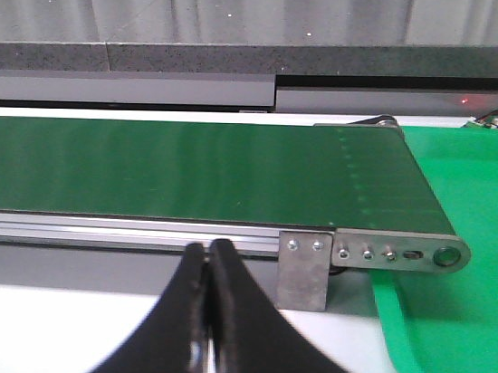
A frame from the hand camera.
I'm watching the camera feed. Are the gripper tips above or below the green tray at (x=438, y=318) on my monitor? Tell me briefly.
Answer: The gripper tips appear above the green tray at (x=438, y=318) in the photo.
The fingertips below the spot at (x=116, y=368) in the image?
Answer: No.
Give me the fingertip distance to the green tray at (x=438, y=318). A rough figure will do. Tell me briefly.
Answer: 254 mm away.
